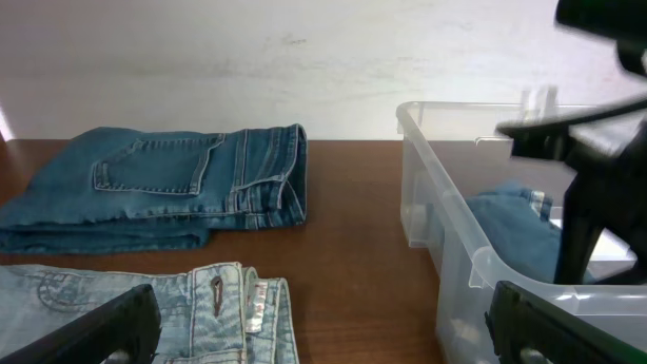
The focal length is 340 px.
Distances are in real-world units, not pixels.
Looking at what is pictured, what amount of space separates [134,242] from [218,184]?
0.348 feet

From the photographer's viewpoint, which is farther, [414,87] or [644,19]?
[414,87]

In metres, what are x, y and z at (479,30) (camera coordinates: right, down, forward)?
(0.251, -0.244, 0.541)

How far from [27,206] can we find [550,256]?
0.520 metres

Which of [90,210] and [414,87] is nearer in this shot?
[90,210]

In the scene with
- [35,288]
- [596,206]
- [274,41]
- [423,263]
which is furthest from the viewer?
[274,41]

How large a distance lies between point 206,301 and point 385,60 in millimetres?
463

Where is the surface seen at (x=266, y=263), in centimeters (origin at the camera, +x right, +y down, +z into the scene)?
(-5.9, 8.3, 35.1)

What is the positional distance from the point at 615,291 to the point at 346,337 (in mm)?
190

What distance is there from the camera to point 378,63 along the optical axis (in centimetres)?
56.6

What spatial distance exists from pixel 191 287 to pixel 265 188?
0.138m

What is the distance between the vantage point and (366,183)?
495mm

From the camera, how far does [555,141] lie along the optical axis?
22.3 cm

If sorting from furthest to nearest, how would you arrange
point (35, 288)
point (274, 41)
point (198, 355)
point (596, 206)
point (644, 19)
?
point (274, 41), point (35, 288), point (198, 355), point (596, 206), point (644, 19)

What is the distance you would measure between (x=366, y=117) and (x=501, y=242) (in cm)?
35.8

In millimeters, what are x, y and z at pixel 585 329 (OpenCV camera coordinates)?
(51, 29, 65)

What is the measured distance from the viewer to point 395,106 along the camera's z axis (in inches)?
23.64

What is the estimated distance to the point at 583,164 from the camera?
0.192 meters

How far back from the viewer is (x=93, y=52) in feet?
1.837

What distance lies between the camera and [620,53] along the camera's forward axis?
0.633 ft

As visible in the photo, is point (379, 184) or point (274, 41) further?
point (274, 41)

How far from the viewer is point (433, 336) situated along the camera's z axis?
28.0 cm

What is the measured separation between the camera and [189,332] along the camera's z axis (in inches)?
9.64
